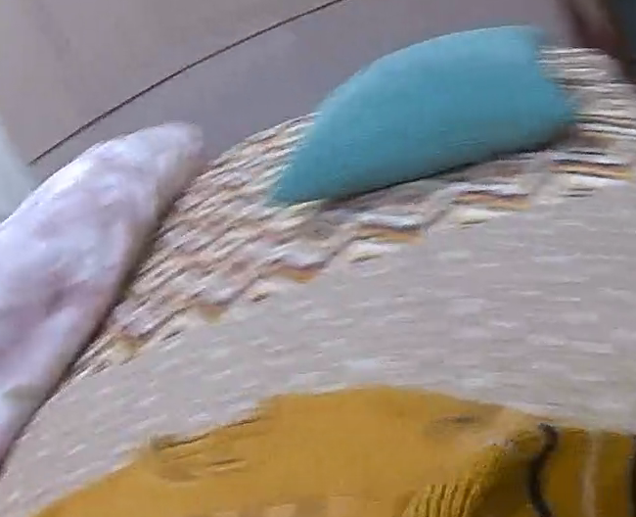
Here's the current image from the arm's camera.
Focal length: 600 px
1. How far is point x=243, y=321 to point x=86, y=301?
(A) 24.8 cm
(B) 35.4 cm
(B)
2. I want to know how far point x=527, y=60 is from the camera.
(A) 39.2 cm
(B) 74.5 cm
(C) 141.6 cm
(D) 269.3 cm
(B)
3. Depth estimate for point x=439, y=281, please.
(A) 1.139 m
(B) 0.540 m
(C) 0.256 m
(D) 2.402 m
(B)
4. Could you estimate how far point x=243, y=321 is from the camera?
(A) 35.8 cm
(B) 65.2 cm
(B)
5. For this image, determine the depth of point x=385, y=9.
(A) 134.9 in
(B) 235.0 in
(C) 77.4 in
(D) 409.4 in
(C)
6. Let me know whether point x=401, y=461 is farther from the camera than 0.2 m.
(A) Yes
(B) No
(A)
